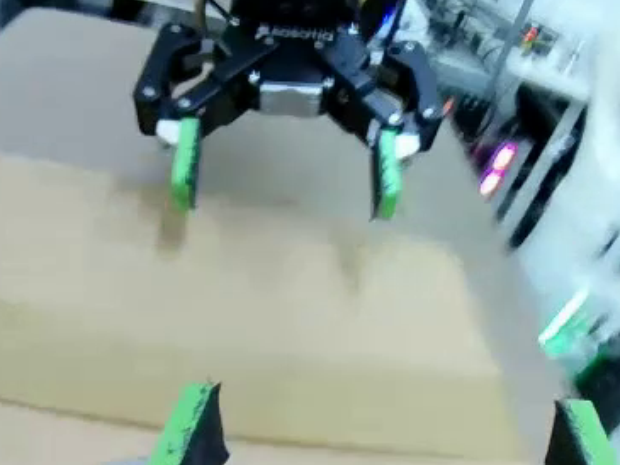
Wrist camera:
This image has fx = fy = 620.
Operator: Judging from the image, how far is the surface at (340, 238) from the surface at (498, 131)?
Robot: ~1.910 meters
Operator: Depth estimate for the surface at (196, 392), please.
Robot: ~0.135 meters
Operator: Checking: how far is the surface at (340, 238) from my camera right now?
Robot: ~0.334 meters
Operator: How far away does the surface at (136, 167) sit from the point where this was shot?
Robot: ~0.515 meters
